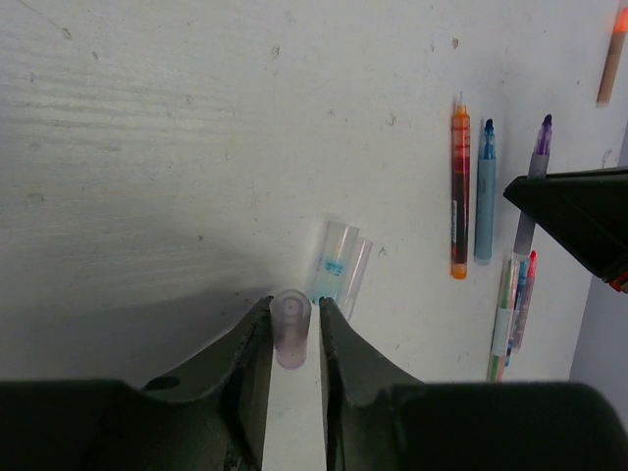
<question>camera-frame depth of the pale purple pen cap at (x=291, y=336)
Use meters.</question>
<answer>0.134 m</answer>
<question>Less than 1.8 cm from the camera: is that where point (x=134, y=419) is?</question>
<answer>no</answer>
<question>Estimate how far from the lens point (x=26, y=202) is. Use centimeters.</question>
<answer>9.6 cm</answer>
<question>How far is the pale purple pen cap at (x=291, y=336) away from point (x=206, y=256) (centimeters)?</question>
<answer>4.1 cm</answer>
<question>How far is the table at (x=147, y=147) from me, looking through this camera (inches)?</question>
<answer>4.5 in</answer>
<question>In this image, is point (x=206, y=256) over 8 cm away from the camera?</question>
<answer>yes</answer>
